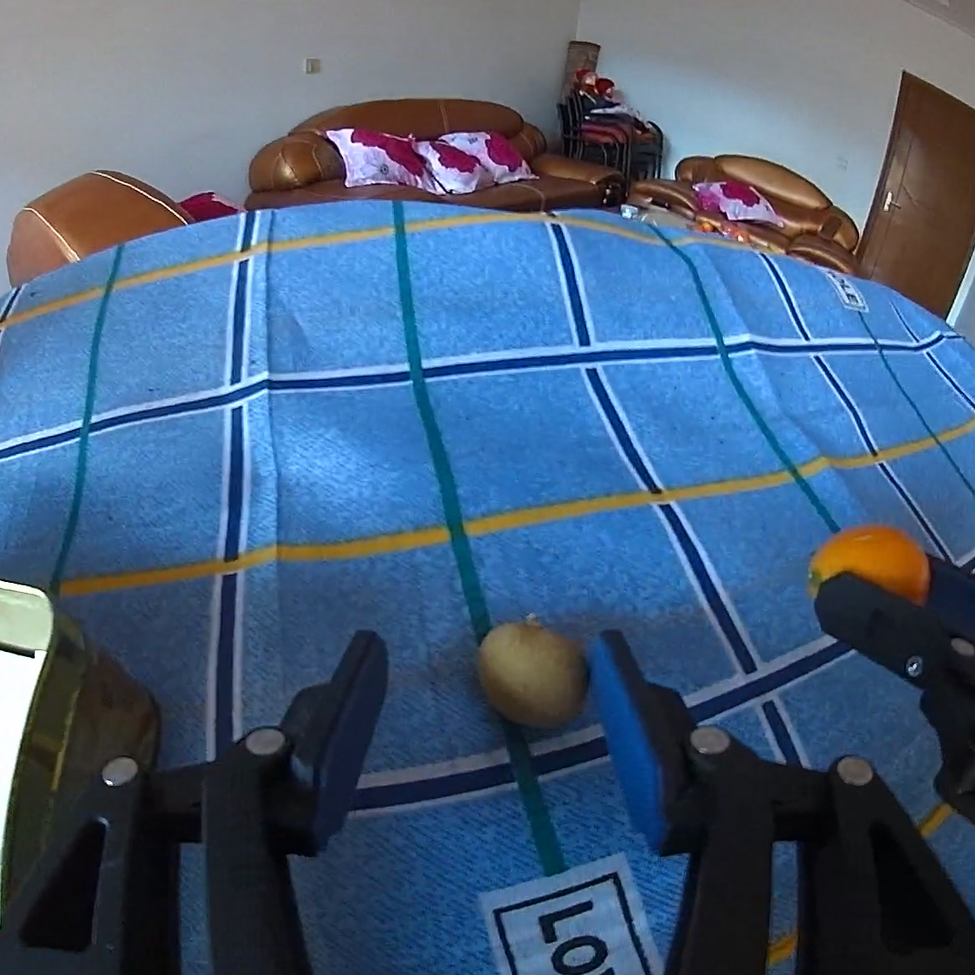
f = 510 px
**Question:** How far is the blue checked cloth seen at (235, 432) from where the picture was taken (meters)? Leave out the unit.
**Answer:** 0.183

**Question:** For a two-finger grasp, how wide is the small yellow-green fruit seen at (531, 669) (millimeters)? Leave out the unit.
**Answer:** 30

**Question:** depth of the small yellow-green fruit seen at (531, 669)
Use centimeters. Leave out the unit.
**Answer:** 11.6

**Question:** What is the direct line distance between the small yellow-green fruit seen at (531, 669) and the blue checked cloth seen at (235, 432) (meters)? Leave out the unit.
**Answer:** 0.146

